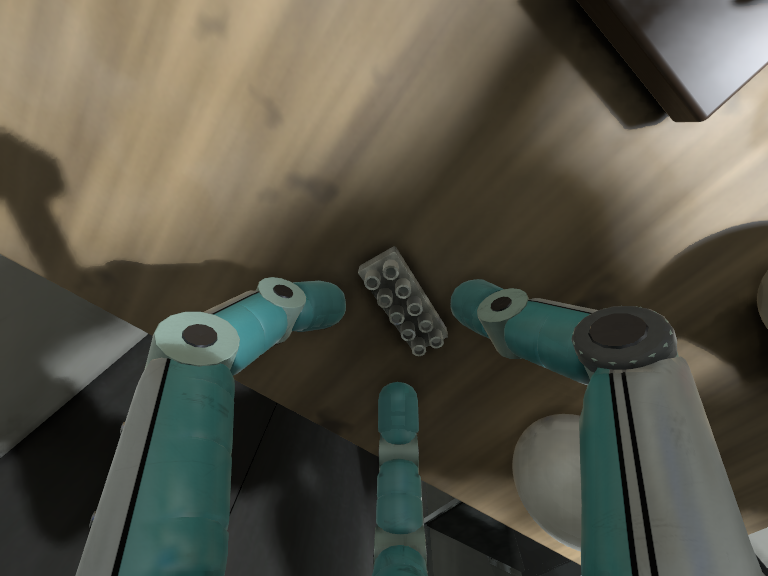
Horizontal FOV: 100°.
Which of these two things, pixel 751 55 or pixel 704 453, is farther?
pixel 751 55

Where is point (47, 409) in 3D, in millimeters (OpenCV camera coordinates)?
(-711, 257, 675)

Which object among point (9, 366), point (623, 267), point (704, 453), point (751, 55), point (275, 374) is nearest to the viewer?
point (704, 453)

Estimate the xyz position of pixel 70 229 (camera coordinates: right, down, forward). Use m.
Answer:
(-0.138, -0.026, 0.140)

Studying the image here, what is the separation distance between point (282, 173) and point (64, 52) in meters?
0.081

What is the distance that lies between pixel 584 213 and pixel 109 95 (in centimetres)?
18.7

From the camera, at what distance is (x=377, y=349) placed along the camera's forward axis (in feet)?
0.541

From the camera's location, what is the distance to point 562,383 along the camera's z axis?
0.171 m

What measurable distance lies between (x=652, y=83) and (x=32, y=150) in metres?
0.227

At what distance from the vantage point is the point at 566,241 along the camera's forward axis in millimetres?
136

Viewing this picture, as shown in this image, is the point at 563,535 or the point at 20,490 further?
the point at 20,490

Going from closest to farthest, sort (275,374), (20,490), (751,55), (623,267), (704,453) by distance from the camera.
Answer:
(704,453) → (751,55) → (623,267) → (275,374) → (20,490)

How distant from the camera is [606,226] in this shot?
0.436ft

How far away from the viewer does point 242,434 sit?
955mm

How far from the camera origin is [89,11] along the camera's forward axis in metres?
0.106

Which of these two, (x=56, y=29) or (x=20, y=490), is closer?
(x=56, y=29)

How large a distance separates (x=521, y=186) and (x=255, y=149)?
10.5cm

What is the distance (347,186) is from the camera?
0.129m

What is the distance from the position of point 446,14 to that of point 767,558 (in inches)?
104.44

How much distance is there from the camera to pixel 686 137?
0.385 ft

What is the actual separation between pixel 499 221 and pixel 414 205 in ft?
0.119

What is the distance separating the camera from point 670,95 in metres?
0.102

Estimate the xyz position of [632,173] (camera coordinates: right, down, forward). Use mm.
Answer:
(96, -44, 123)
